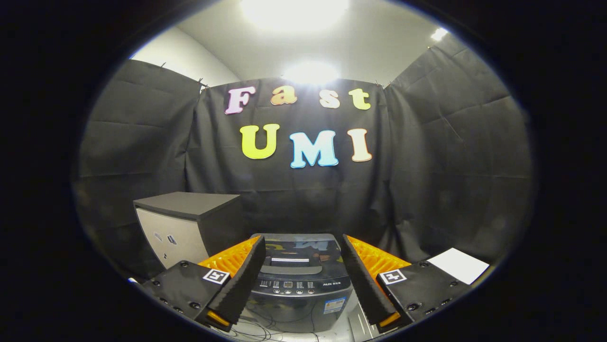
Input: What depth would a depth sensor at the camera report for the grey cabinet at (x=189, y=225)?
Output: 12.0 inches
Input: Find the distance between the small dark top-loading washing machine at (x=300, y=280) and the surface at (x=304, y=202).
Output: 30.5 inches
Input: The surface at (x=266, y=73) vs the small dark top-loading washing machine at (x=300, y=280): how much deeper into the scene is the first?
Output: 56.1 inches
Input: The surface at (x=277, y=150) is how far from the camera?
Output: 45.3 inches
